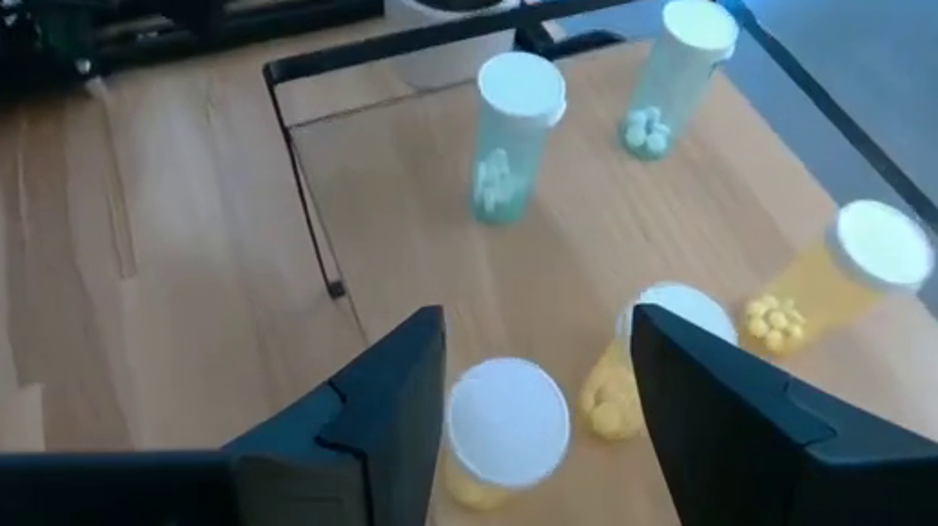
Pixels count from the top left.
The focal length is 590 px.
To slide the white cap at (507, 416) until it touches the yellow medicine bottle at (869, 262), which way, left or right, must the white cap at (507, 416) be pushed as seen in the image?
right
To bring the white cap at (507, 416) horizontally closer to the yellow medicine bottle at (869, 262), is moving it leftward in the image the wrong way?
yes
